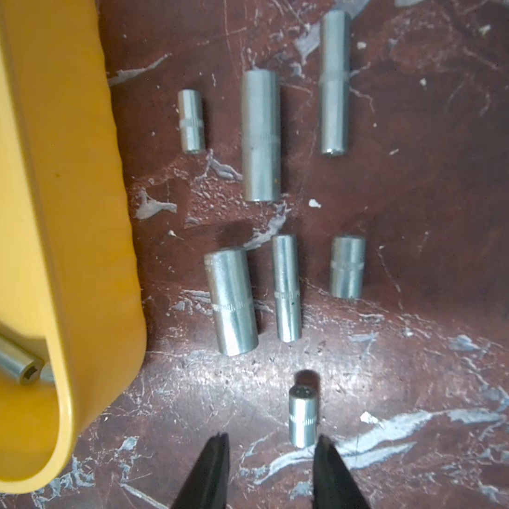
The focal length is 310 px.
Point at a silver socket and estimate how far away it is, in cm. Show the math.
Location: (226, 263)
Endpoints: (223, 249), (239, 353)
Apparent size = √((239 - 223)² + (353 - 249)²) = 105 px
True size ≈ 4.7 cm
Depth = focal length · true size / apparent size = 310 · 4.7 / 105 = 13.9 cm
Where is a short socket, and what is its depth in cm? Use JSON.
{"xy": [347, 257], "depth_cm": 13.2}
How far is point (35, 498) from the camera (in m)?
0.241
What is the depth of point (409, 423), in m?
0.151
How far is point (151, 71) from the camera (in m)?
0.153
